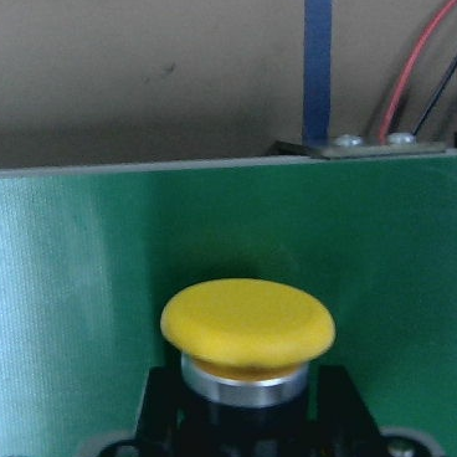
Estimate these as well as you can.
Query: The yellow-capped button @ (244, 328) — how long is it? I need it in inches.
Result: 1.7 inches.
